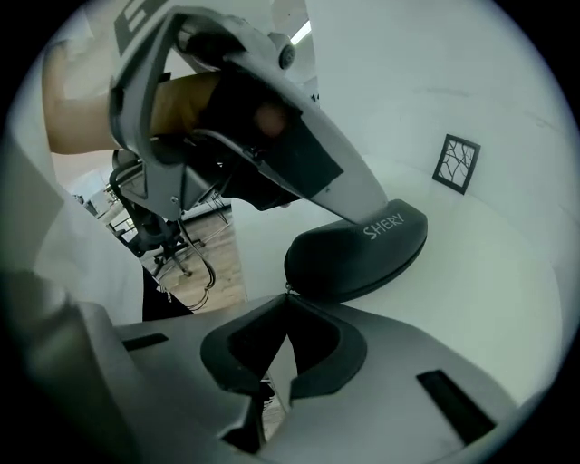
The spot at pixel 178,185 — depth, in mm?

63 mm

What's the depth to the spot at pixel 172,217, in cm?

7.5 cm

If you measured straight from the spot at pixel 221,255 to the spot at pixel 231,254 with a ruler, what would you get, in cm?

10.7 cm

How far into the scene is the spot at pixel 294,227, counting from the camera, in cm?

20.2 cm

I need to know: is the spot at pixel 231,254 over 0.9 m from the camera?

Yes

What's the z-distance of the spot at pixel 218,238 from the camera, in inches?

54.1 in

